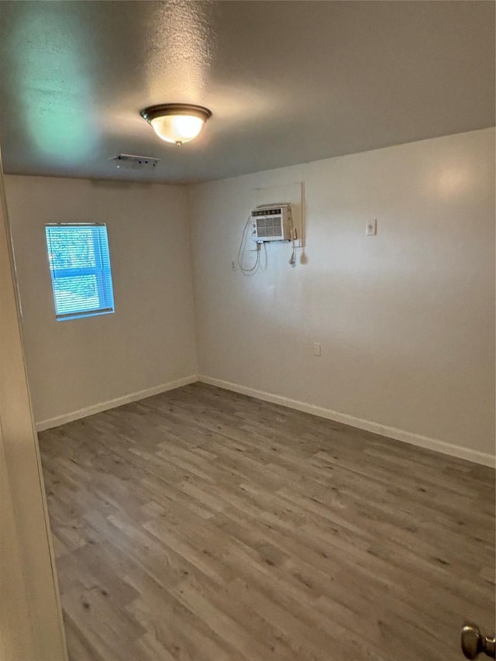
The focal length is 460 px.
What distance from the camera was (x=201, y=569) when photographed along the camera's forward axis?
2.30 m

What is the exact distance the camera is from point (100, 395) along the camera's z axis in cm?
460

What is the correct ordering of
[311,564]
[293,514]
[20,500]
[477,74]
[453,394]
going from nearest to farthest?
[20,500] < [477,74] < [311,564] < [293,514] < [453,394]

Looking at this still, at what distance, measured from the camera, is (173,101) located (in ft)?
6.79

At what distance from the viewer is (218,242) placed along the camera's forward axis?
4.88 meters

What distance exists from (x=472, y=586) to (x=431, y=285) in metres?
1.94

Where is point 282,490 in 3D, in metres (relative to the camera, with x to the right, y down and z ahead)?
(0.23, 1.05, 2.99)

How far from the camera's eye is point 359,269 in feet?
12.2

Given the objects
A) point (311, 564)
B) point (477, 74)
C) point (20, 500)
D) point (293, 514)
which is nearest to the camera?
point (20, 500)

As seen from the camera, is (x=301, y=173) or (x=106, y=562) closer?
(x=106, y=562)

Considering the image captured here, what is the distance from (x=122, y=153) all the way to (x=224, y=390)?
109 inches

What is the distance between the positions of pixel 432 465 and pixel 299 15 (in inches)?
115

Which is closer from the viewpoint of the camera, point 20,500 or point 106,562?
point 20,500

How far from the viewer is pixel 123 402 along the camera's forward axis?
188 inches

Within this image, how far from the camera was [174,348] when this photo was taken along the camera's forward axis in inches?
205

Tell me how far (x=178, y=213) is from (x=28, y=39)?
3657mm

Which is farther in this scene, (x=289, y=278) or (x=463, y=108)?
(x=289, y=278)

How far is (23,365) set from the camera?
77 centimetres

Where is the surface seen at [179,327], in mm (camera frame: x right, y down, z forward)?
(-786, -36, 5219)

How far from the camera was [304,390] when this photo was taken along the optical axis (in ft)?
14.3

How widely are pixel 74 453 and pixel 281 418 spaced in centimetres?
181

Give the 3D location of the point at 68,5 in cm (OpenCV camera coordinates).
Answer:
(-49, -89, 124)

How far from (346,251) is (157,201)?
2188 mm
